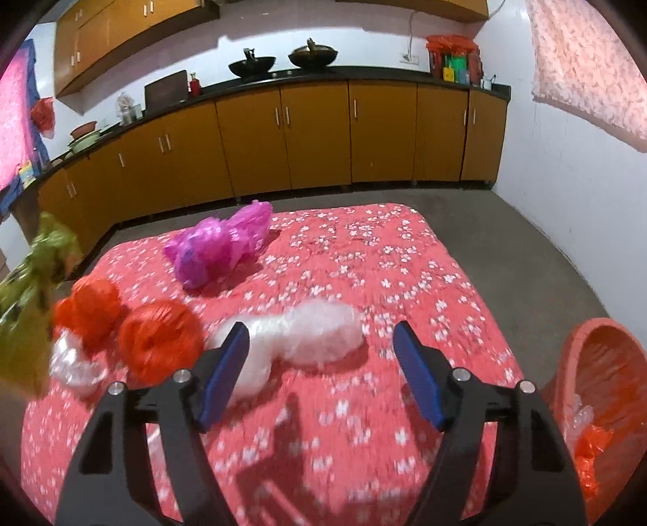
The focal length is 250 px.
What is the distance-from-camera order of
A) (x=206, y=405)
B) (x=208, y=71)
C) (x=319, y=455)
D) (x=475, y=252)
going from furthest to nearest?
(x=208, y=71), (x=475, y=252), (x=319, y=455), (x=206, y=405)

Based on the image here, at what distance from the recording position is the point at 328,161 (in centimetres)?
140.9

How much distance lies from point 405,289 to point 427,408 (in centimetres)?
16.0

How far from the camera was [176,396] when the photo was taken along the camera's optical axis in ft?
0.197

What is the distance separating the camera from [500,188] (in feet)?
4.814

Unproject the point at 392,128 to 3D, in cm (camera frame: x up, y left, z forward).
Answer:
(80.3, -42.2, 128.4)

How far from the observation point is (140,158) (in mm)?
1213

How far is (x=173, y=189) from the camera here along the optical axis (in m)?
1.405

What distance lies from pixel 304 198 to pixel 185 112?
3.122ft

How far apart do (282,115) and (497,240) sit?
1.357 metres

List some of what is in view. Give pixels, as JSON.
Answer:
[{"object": "orange basin", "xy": [598, 400]}, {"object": "clear bag", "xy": [307, 336]}]

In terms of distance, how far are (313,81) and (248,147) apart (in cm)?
54.1

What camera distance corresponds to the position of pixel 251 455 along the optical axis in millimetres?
118

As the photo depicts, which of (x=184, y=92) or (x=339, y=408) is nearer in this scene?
(x=339, y=408)

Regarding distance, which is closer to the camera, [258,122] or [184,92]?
[258,122]

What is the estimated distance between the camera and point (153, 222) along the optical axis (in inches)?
60.30

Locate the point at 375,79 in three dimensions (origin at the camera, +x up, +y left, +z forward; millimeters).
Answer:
(1030, -298, 1084)

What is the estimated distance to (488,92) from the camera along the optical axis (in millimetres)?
1067
